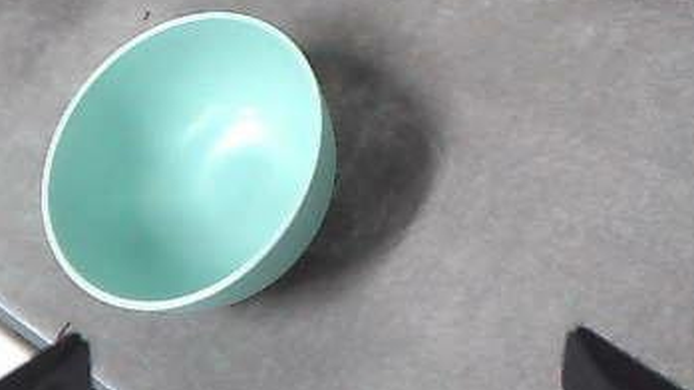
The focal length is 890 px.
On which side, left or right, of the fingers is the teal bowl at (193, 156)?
Left, that's it.

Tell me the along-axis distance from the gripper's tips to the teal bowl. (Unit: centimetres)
25.9 cm more.

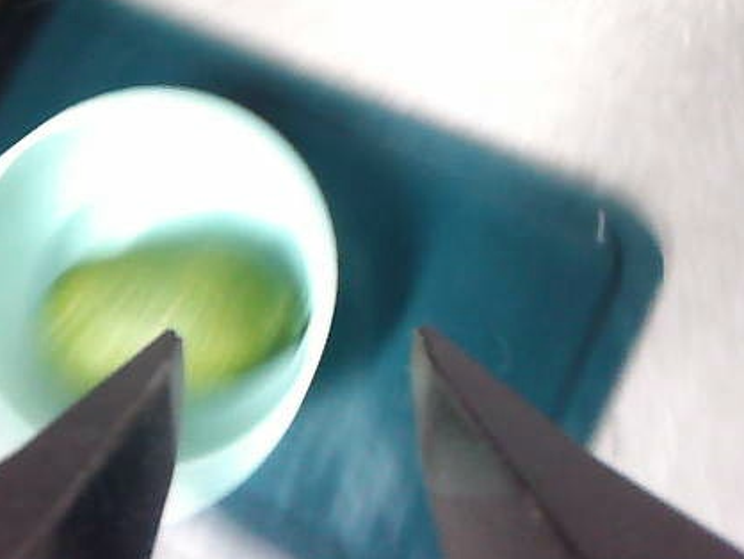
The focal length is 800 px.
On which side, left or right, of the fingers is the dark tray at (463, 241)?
Right, that's it.

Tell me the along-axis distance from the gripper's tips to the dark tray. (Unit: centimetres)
14.2 cm more.

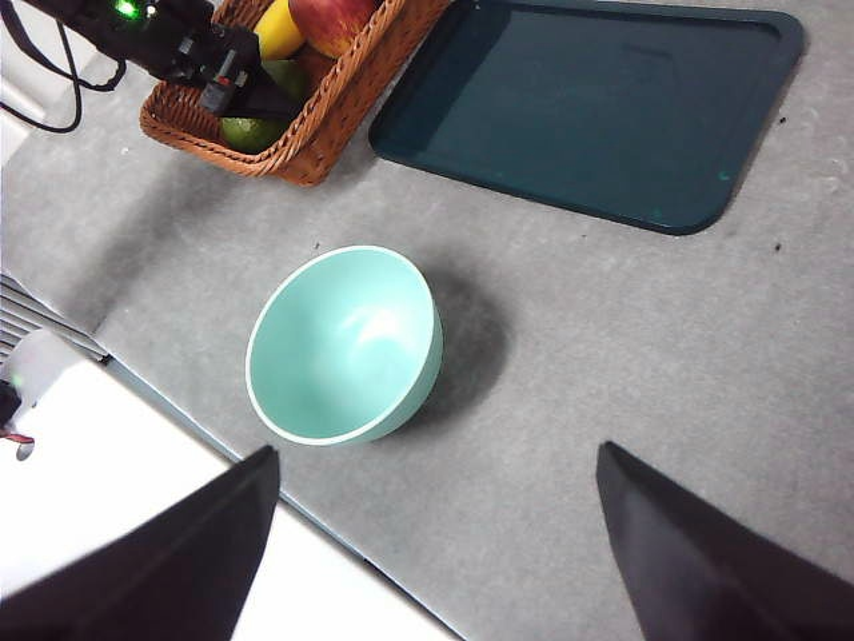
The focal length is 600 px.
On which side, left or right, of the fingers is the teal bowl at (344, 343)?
Left, that's it.

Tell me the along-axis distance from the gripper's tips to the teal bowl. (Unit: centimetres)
25.6 cm more.

